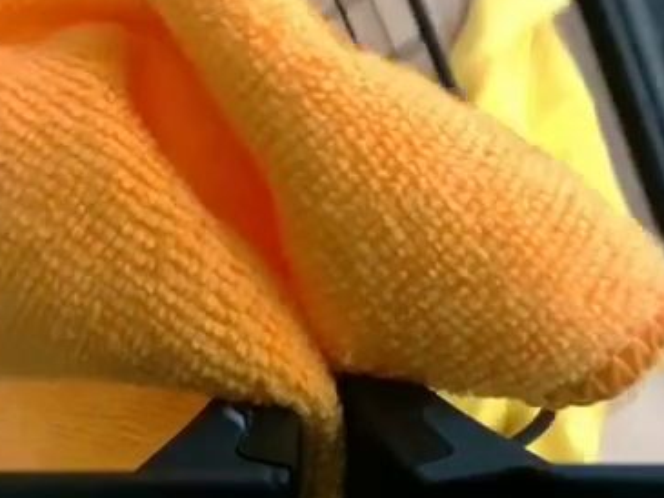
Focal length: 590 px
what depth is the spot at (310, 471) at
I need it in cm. 7.7
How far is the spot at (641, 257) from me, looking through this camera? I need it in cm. 8.8
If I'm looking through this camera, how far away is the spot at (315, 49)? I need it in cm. 8.1
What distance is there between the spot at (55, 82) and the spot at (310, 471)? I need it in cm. 6.4
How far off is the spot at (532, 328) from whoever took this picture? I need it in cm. 8.0
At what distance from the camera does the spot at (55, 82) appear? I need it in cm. 8.0
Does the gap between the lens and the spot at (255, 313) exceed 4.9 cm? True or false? True.
